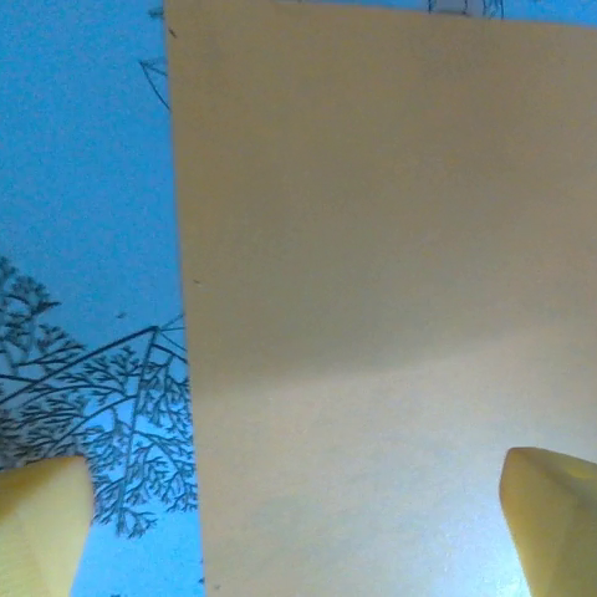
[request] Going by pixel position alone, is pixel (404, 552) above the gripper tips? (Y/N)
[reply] N
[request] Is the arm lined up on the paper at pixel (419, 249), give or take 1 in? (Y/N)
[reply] N
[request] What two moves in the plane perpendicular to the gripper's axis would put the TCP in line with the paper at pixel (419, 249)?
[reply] right by 1.1 in, then up by 1.4 in
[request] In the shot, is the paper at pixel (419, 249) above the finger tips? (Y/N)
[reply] Y
